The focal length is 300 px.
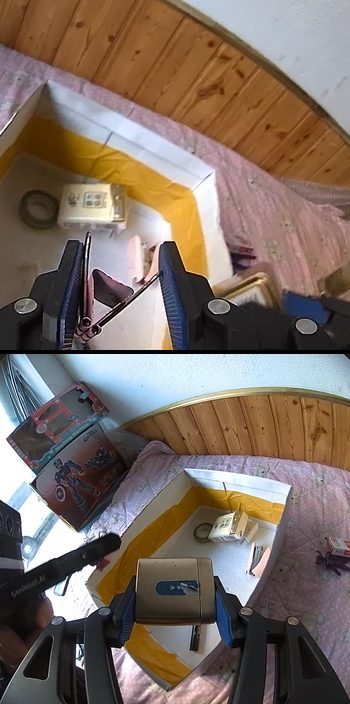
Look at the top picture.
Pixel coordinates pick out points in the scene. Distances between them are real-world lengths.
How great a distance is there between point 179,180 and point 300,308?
0.752ft

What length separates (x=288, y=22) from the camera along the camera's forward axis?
518 mm

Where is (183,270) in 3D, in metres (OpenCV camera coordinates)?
(0.004, 0.033, 0.100)

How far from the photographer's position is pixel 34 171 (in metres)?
0.336

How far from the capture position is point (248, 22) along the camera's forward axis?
1.699 feet

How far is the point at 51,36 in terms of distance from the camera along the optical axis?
493 mm

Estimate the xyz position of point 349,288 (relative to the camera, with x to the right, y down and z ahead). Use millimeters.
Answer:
(401, 246, 547)

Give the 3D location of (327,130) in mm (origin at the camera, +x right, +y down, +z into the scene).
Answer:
(403, -111, 699)

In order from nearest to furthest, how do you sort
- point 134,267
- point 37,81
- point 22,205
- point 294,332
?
point 294,332
point 22,205
point 134,267
point 37,81

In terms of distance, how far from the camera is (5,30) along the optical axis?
46.5 cm

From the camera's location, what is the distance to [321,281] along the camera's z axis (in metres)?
0.594

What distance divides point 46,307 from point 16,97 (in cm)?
42.5

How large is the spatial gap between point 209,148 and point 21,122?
45.6 cm

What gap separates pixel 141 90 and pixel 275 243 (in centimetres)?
41.7

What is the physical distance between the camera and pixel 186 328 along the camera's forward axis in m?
0.075

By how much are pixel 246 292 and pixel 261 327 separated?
0.208 ft

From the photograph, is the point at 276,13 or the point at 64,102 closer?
the point at 64,102

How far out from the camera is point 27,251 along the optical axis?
0.892ft

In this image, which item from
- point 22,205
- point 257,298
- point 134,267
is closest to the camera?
point 257,298

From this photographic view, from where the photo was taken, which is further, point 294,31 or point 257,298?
point 294,31

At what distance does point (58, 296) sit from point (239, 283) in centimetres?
9.8

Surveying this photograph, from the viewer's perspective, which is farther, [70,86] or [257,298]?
[70,86]

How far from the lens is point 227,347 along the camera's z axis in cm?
6.6
